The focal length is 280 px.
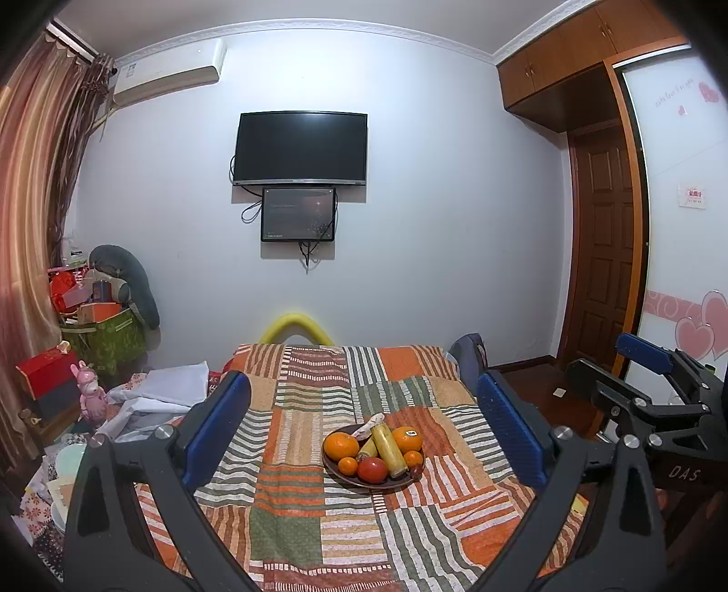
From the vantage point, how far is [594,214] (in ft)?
4.95

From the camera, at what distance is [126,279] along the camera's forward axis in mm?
1150

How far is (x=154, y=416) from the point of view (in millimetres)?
549

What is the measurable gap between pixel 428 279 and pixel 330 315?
2.052 ft

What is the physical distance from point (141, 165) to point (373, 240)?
1.56 m

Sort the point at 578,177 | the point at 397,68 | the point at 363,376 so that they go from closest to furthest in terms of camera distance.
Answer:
the point at 363,376 → the point at 397,68 → the point at 578,177

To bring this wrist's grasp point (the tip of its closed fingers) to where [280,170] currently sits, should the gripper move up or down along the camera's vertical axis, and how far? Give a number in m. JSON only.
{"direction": "up", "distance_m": 0.676}

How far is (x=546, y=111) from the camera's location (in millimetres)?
1384

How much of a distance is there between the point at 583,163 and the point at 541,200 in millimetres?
527

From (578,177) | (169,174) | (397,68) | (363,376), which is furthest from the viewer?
(578,177)

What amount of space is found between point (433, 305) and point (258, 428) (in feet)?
4.55

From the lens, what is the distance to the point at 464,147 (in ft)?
5.13

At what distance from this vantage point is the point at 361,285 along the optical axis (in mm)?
1603

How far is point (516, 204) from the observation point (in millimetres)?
1710

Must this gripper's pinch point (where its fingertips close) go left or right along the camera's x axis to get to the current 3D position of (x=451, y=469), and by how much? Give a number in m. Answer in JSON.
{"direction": "right", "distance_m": 0.160}

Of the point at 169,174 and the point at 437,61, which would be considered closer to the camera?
the point at 169,174

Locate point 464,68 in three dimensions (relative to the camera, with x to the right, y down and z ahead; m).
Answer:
(0.714, -1.631, 1.445)

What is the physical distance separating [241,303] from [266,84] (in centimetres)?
133.1

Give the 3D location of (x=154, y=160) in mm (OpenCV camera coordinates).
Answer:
(-1283, -811, 1199)

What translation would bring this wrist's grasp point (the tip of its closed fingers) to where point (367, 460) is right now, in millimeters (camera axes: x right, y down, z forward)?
(4, 241, 273)

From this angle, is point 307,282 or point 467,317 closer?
point 307,282

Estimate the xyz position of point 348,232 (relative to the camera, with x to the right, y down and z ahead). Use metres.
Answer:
(-0.094, -0.340, 1.530)

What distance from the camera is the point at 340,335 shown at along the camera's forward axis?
1635mm

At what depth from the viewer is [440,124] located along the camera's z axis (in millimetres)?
1504

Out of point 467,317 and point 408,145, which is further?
point 467,317

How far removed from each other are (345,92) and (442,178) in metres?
0.80

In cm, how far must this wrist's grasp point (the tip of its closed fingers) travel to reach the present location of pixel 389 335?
158.9
